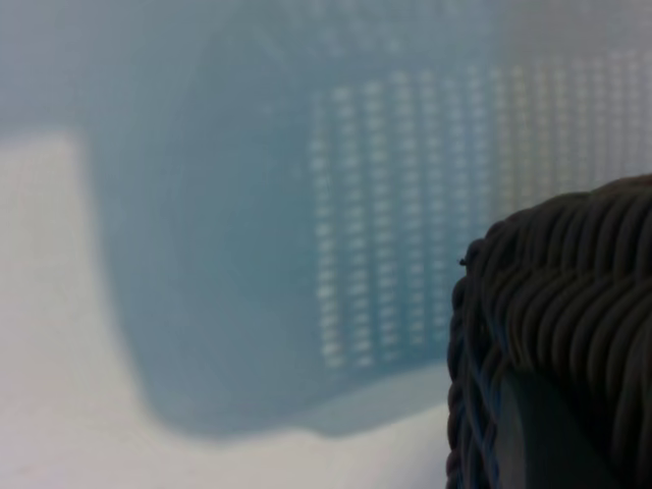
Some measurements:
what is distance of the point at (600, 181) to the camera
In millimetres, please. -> About 224 mm.
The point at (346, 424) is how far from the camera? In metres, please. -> About 0.206 m.
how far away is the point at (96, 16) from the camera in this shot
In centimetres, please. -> About 14.9 cm.
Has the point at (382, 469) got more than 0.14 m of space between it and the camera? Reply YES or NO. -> YES.
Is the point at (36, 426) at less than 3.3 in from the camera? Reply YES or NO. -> NO.
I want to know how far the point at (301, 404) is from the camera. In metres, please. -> About 0.196 m.
